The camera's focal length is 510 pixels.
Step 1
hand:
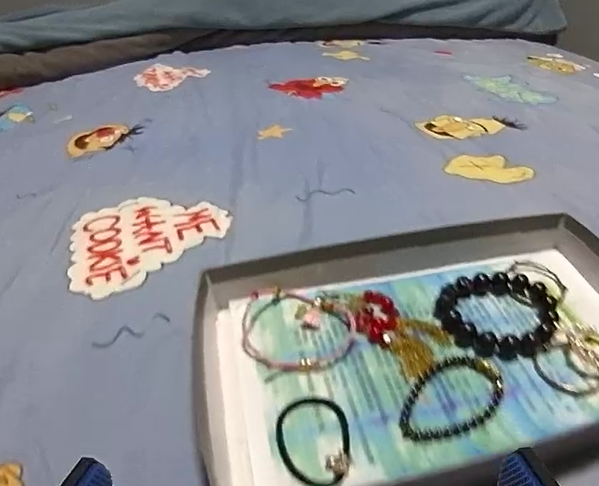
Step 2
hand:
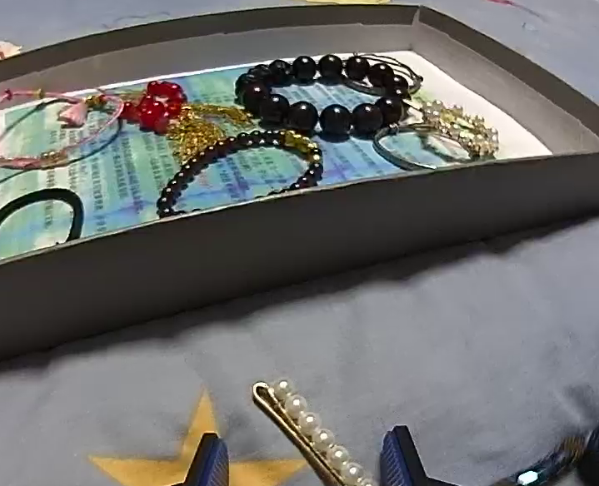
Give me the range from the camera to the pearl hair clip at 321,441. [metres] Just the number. 0.119
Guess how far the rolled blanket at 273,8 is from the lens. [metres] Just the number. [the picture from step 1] 1.137
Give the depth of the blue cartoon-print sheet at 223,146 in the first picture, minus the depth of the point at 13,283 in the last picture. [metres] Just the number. 0.511
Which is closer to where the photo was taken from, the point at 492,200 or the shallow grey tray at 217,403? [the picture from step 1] shallow grey tray at 217,403
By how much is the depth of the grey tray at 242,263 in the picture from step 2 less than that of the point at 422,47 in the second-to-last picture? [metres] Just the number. 0.942
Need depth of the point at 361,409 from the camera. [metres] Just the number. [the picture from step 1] 0.278
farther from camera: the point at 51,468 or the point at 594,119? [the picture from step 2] point at 594,119
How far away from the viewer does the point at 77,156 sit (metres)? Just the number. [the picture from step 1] 0.638
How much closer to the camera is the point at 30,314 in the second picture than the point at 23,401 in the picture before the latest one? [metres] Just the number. 0.171
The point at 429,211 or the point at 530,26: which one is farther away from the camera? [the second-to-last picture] point at 530,26
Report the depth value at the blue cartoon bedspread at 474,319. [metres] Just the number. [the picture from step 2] 0.149
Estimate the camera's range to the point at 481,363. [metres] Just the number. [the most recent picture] 0.139
